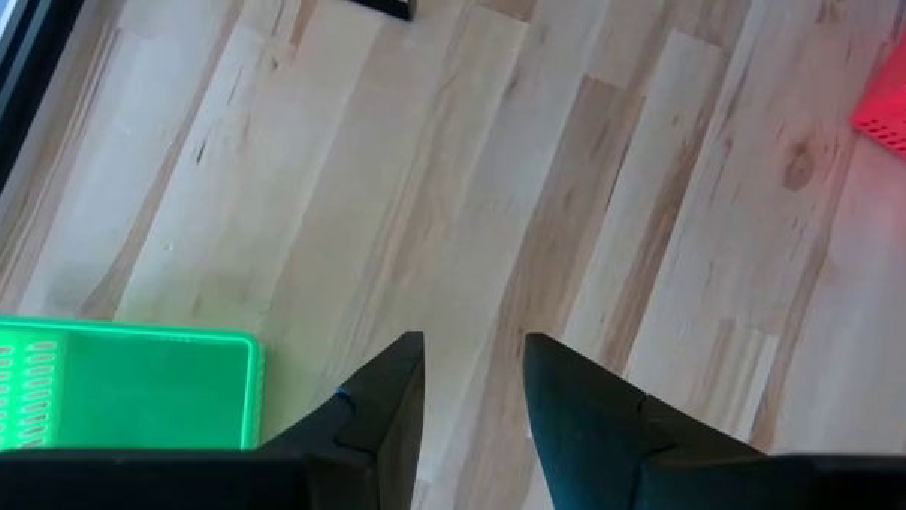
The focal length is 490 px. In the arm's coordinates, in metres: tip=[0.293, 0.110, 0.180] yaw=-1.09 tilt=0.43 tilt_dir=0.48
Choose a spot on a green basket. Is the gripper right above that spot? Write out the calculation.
Green basket: at (106, 391)
Going straight down, the gripper lands at: (455, 329)
Offset right in the picture: about -0.217 m
Offset up in the picture: about -0.037 m
Picture right, in the arm's axes = (cos(yaw), sin(yaw)) = (cos(-1.09), sin(-1.09)) = (0.462, -0.887)
Picture up, in the arm's axes = (-sin(yaw), cos(yaw)) = (0.887, 0.462)
Move = offset right * picture right + offset up * picture up = -0.217 * (0.462, -0.887) + (-0.037) * (0.887, 0.462) = (-0.133, 0.175) m
Goal = tip + move = (0.293, 0.110) + (-0.133, 0.175) = (0.160, 0.285) m
Distance to move = sqrt((-0.133)^2 + 0.175^2) = 0.220 m
Lined up (within 0.02 m)? 0.220 >= 0.02, so no
